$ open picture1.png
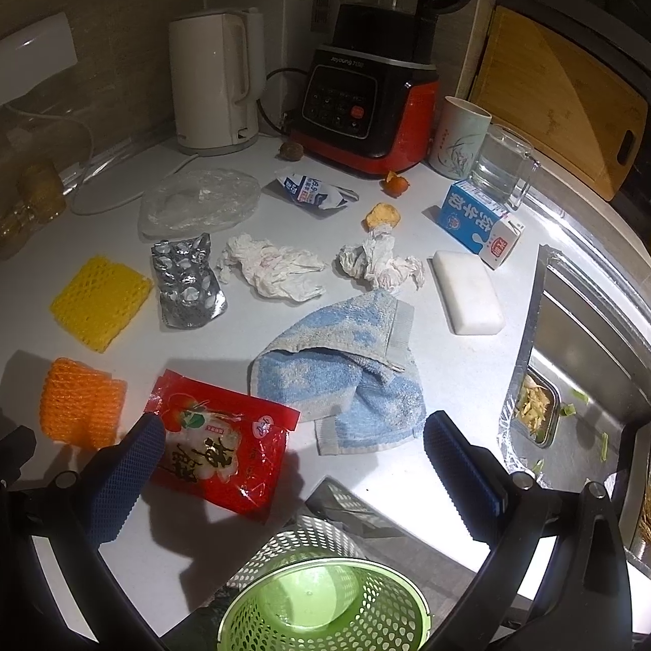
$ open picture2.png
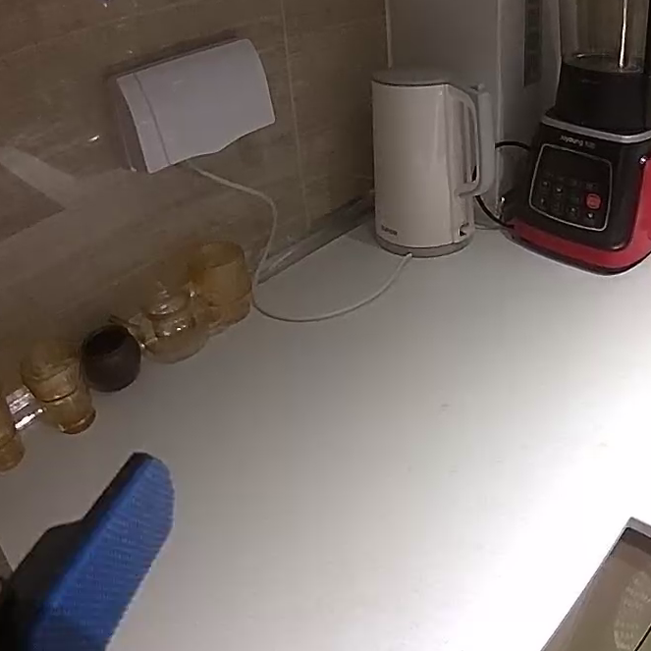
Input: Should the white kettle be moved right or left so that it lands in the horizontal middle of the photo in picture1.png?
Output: right
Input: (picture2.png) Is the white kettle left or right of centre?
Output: right
